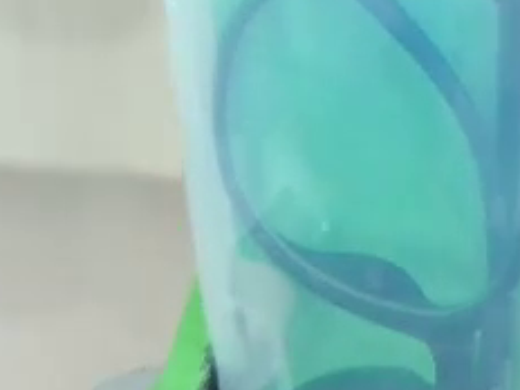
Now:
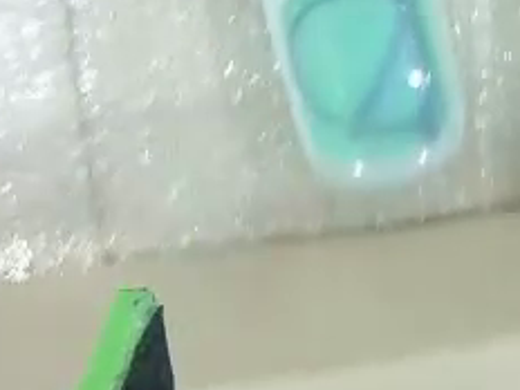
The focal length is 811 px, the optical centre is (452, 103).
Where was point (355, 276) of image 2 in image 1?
out of view
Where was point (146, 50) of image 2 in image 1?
out of view
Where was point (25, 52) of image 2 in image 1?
out of view
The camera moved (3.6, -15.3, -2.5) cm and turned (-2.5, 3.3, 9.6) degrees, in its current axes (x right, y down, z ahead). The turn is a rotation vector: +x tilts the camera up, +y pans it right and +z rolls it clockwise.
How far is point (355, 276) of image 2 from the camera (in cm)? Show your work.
Same point in image 1: out of view, so can't triangulate
Depth by eye ≈ 29.3 cm
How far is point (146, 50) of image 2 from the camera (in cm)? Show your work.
Same point in image 1: out of view, so can't triangulate
Depth by eye ≈ 28.3 cm
